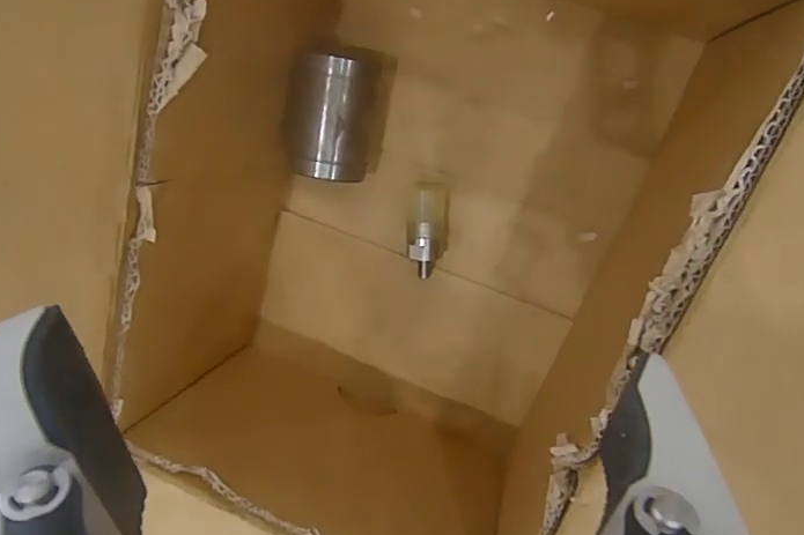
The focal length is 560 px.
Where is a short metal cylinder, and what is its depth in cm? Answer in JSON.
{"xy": [331, 113], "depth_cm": 31.9}
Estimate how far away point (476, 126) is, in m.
0.34
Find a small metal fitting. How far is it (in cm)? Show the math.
Location: (423, 229)
Edges: (424, 279), (430, 183)
Size in pixels = √((430 − 424)² + (279 − 183)²) = 96 px
Physical size ≈ 6.2 cm
Distance from the camera = focal length × physical size ÷ size in pixels = 560 × 6.2 ÷ 96 = 36.2 cm
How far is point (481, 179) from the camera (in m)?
0.35
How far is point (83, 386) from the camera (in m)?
0.11
